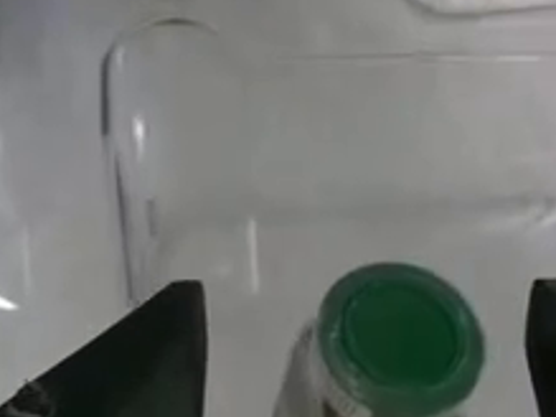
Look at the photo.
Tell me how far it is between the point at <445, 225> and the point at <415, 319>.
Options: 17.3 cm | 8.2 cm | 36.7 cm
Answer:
17.3 cm
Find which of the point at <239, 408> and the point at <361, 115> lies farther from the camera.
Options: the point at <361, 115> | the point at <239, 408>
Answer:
the point at <361, 115>
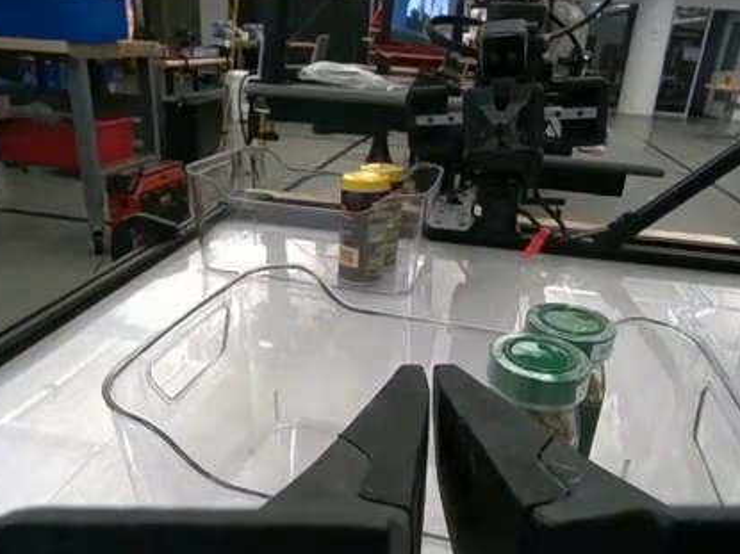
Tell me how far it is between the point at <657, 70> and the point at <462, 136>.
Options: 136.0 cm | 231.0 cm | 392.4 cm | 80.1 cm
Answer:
392.4 cm
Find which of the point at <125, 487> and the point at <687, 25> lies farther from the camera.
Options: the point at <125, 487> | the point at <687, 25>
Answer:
the point at <687, 25>
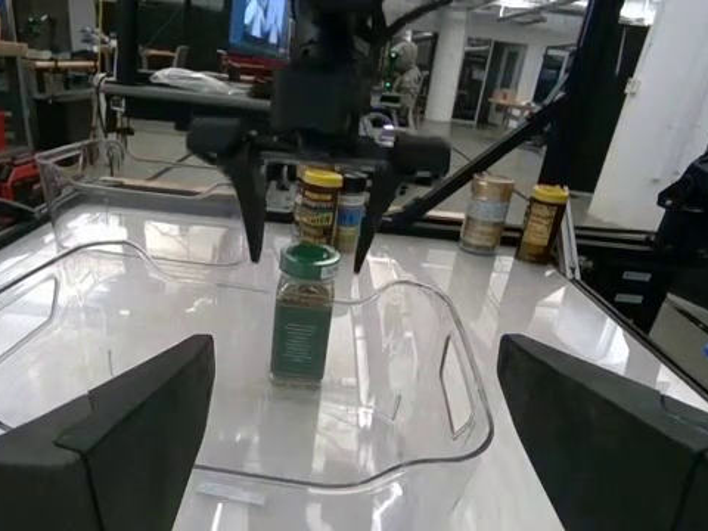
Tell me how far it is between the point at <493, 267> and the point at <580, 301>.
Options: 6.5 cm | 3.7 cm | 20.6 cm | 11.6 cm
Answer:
11.6 cm
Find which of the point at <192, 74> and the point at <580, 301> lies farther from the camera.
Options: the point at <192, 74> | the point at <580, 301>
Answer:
the point at <192, 74>
